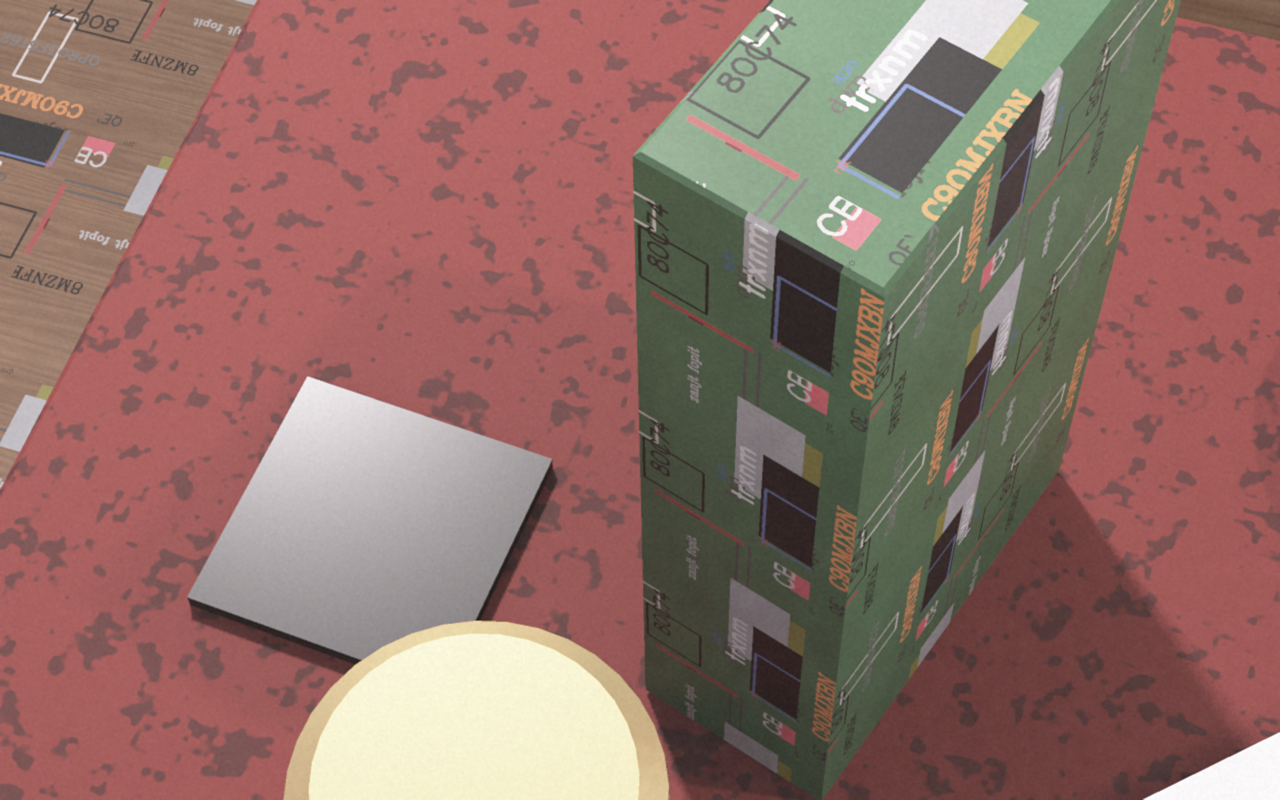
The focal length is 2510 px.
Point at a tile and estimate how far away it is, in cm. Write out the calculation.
Location: (369, 526)
Opposite edges: (247, 487), (499, 578)
Size in the image = √((499 - 247)² + (578 - 487)²) = 268 px
True size ≈ 5.7 cm
Depth = focal length · true size / size in the image = 2510 · 5.7 / 268 = 53.4 cm
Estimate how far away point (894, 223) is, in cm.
34.0
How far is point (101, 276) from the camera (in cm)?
156.5
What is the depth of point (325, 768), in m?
0.34
